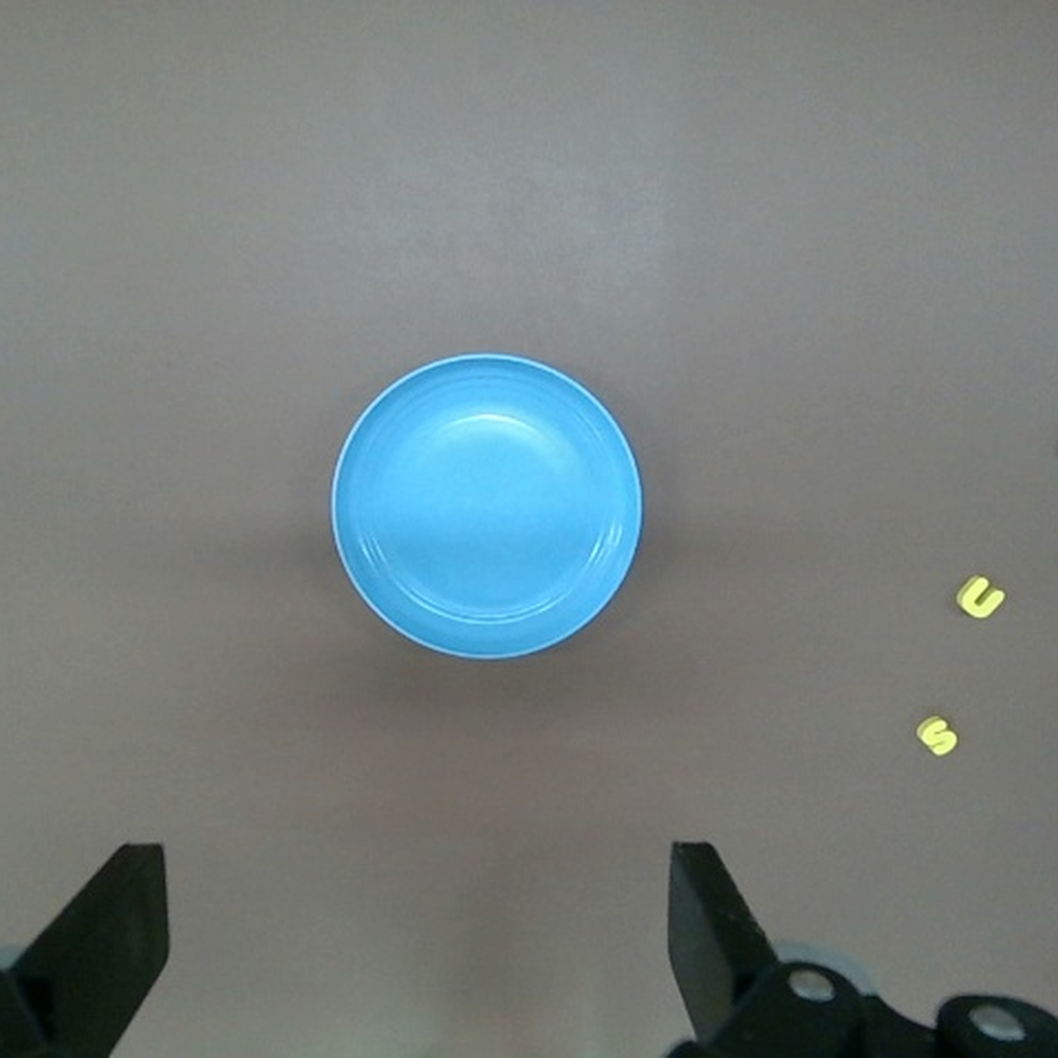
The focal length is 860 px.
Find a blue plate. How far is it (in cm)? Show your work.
Location: (483, 497)
Endpoints: (333, 505), (640, 505)
Span in pixels = 640 − 333 = 307 px
Real span ≈ 19.6 cm
Distance from the camera = focal length × real span / span in pixels = 860 × 19.6 / 307 = 54.9 cm
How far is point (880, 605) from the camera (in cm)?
57.6
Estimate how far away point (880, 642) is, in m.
0.581
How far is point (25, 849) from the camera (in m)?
0.630
